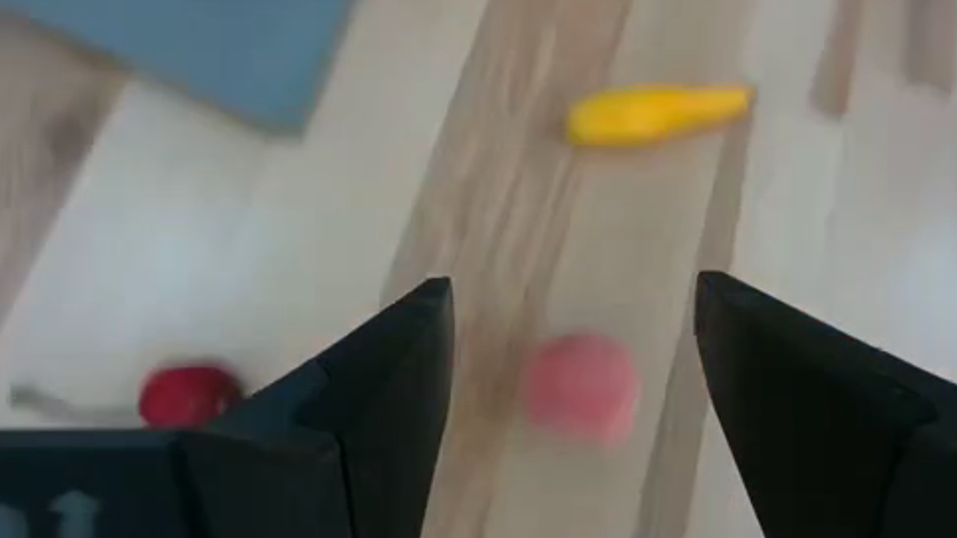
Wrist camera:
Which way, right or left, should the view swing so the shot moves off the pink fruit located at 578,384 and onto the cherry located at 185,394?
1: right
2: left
2
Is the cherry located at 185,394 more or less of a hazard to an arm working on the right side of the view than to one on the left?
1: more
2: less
2
